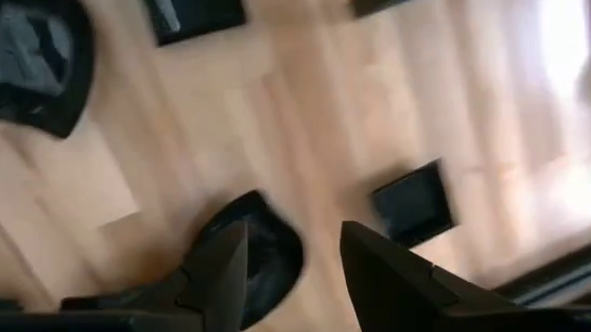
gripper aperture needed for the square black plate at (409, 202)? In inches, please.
It measures about 2.1 in.
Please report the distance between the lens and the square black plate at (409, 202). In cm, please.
The depth is 27.4 cm.
